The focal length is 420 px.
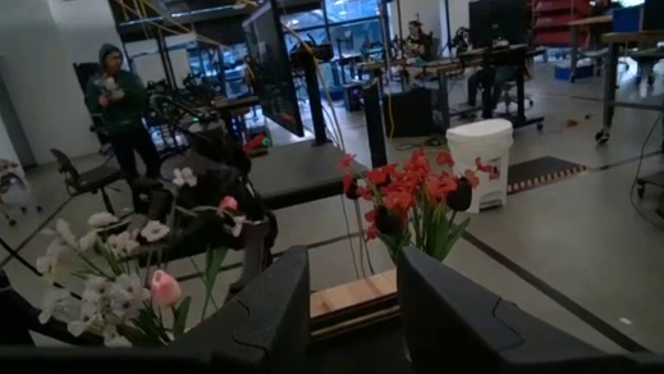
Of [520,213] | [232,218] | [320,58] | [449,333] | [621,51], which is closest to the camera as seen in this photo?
[449,333]

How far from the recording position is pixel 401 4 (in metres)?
5.626

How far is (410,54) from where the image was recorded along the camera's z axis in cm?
556.4

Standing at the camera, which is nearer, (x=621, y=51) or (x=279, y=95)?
(x=279, y=95)

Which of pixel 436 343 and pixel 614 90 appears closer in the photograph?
pixel 436 343

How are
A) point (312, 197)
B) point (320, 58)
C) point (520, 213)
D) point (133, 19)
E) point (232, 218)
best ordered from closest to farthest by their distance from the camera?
point (232, 218), point (312, 197), point (320, 58), point (520, 213), point (133, 19)

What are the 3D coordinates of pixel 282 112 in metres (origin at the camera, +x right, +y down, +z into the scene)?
(-0.158, -0.234, 1.310)

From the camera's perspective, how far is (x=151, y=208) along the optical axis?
23.25 inches

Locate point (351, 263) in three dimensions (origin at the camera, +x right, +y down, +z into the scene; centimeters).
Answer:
(12.0, 48.8, 268.2)

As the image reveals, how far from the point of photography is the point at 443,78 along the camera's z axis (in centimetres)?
503.4

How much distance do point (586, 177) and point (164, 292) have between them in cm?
373.5

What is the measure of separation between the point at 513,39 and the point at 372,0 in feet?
6.467

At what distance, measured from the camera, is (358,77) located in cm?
569.1

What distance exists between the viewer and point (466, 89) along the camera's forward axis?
5.310 meters

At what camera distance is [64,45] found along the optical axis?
5.348 metres

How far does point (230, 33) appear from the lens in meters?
5.307

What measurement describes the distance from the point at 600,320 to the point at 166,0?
547.2 centimetres

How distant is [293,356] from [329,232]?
309.9 cm

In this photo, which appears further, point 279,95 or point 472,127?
point 472,127

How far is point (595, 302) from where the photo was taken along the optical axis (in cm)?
202.2

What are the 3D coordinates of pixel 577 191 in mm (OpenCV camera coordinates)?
(1855, 35, 3211)

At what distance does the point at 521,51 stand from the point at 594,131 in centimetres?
113.0

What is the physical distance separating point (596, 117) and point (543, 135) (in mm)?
827
